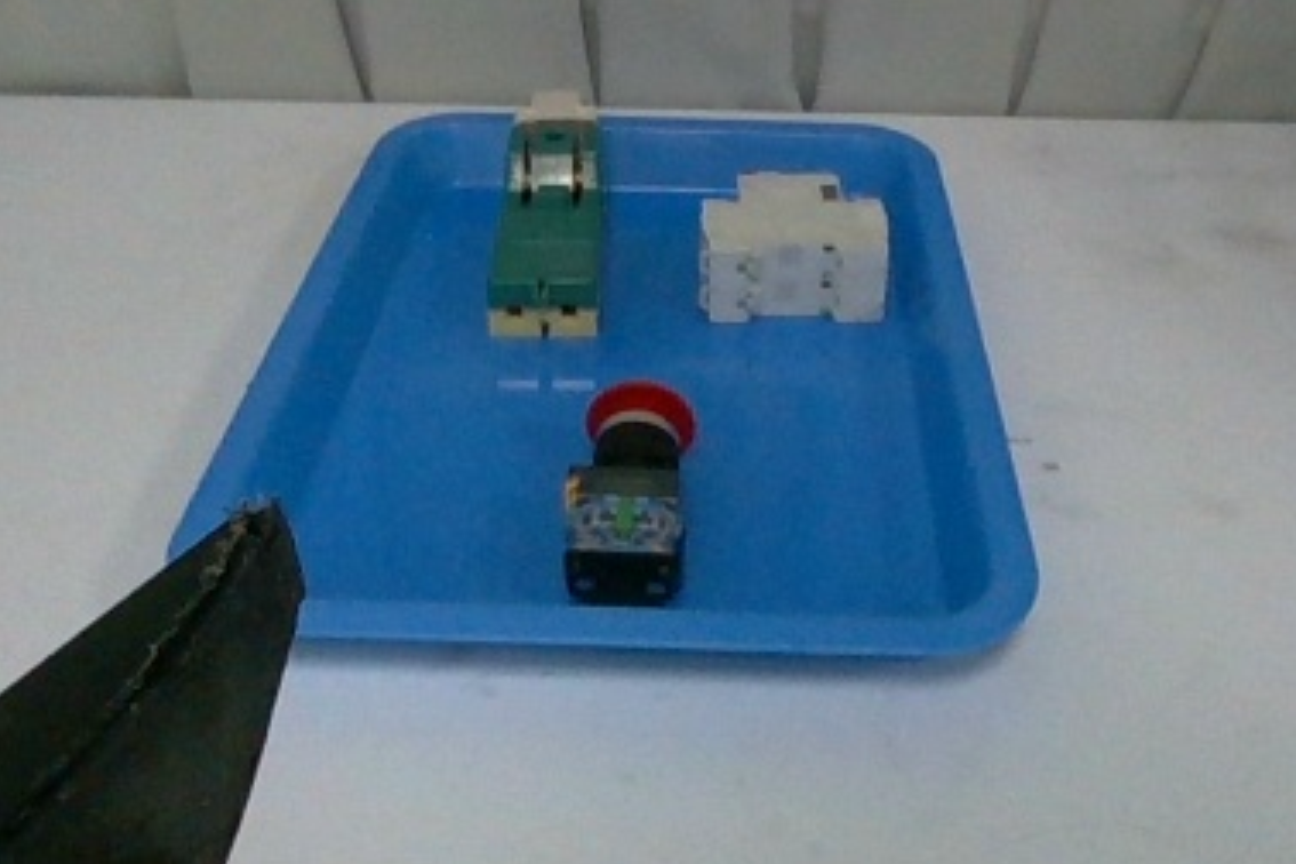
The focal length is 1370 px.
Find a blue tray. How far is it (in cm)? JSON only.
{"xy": [855, 516], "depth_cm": 47.6}
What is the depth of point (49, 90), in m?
0.722
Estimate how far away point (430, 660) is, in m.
0.415
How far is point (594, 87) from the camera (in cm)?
71.3
